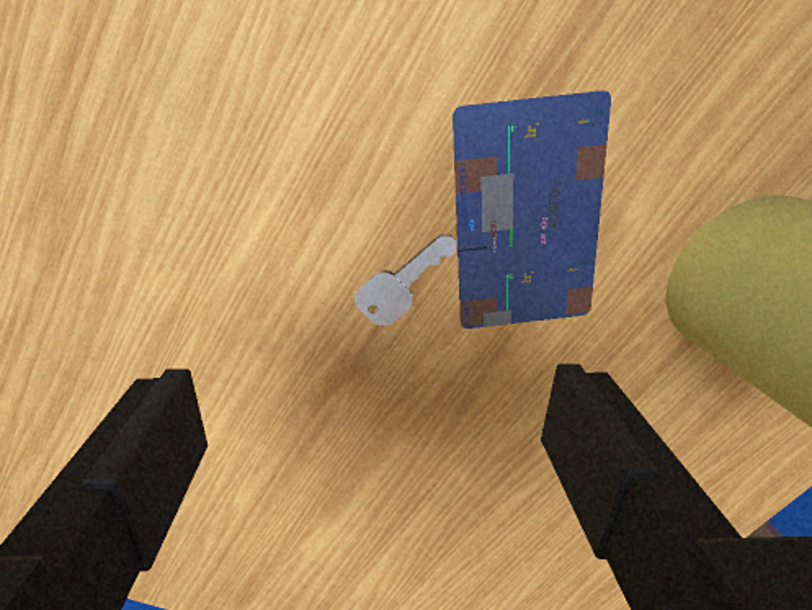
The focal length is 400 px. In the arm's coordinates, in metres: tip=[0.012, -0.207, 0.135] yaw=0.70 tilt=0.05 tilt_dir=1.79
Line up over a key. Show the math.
Key: pixel (397, 283)
Spot straight below the gripper: (371, 280)
Error right in the image ≈ 0.009 m
Error up in the image ≈ -0.001 m
Image right, in the arm's axes = (cos(yaw), sin(yaw)) = (cos(0.70), sin(0.70)) = (0.765, 0.644)
Image up, in the arm's axes = (-sin(yaw), cos(yaw)) = (-0.644, 0.765)
Move = error right × image right + error up × image up = 0.009 × (0.765, 0.644) + (-0.001) × (-0.644, 0.765) = (0.008, 0.005) m
Target = tip + move = (0.012, -0.207) + (0.008, 0.005) = (0.020, -0.202) m
Distance to move = √(0.008² + 0.005²) = 0.009 m
Lined up before moving (within 0.02 m)? 0.009 < 0.02, so yes
